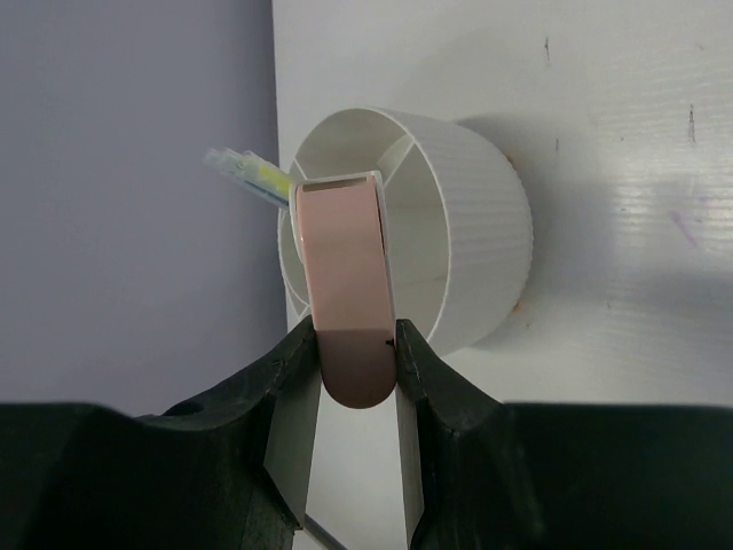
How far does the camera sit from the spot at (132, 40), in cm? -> 41.9
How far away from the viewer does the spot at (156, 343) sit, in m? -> 0.451
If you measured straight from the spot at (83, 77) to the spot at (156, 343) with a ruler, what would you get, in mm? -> 255
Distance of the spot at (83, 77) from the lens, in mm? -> 396
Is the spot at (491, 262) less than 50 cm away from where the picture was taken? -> yes
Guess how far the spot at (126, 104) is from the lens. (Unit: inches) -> 16.5
